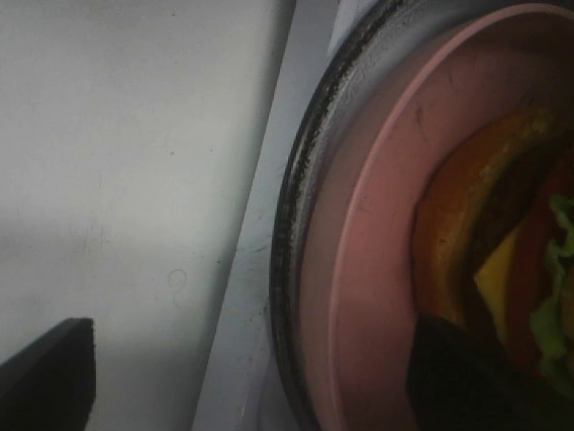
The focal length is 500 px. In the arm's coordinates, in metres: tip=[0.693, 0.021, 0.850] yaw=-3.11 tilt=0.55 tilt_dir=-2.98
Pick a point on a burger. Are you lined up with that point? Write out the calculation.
Burger: pixel (505, 263)
Spot straight below the gripper: (122, 242)
Error right in the image: about 0.090 m
Error up in the image: about 0.008 m, ignoring height (the point only appears below the landing spot because of the viewpoint)
Image right, in the arm's axes = (cos(yaw), sin(yaw)) = (cos(-3.11), sin(-3.11)) = (-1.000, -0.032)
Image up, in the arm's axes = (-sin(yaw), cos(yaw)) = (0.032, -1.000)
Move = error right * image right + error up * image up = 0.090 * (-1.000, -0.032) + 0.008 * (0.032, -1.000) = (-0.090, -0.011) m
New position = tip + move = (0.693, 0.021) + (-0.090, -0.011) = (0.603, 0.010) m
Distance to move = sqrt((-0.090)^2 + (-0.011)^2) = 0.091 m
Lined up (within 0.02 m)? 0.091 >= 0.02, so no
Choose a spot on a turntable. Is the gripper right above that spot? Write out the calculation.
Turntable: pixel (288, 274)
Spot straight below the gripper: (122, 242)
Error right in the image: about 0.036 m
Error up in the image: about 0.001 m
Image right, in the arm's axes = (cos(yaw), sin(yaw)) = (cos(-3.11), sin(-3.11)) = (-1.000, -0.032)
Image up, in the arm's axes = (-sin(yaw), cos(yaw)) = (0.032, -1.000)
Move = error right * image right + error up * image up = 0.036 * (-1.000, -0.032) + 0.001 * (0.032, -1.000) = (-0.036, -0.002) m
New position = tip + move = (0.693, 0.021) + (-0.036, -0.002) = (0.657, 0.019) m
Distance to move = sqrt((-0.036)^2 + (-0.002)^2) = 0.036 m
Lined up (within 0.02 m)? 0.036 >= 0.02, so no
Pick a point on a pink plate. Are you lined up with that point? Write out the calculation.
Pink plate: pixel (354, 305)
Spot straight below the gripper: (122, 242)
Error right in the image: about 0.065 m
Error up in the image: about -0.017 m
Image right, in the arm's axes = (cos(yaw), sin(yaw)) = (cos(-3.11), sin(-3.11)) = (-1.000, -0.032)
Image up, in the arm's axes = (-sin(yaw), cos(yaw)) = (0.032, -1.000)
Move = error right * image right + error up * image up = 0.065 * (-1.000, -0.032) + (-0.017) * (0.032, -1.000) = (-0.066, 0.015) m
New position = tip + move = (0.693, 0.021) + (-0.066, 0.015) = (0.627, 0.036) m
Distance to move = sqrt((-0.066)^2 + 0.015^2) = 0.068 m
Lined up (within 0.02 m)? 0.068 >= 0.02, so no
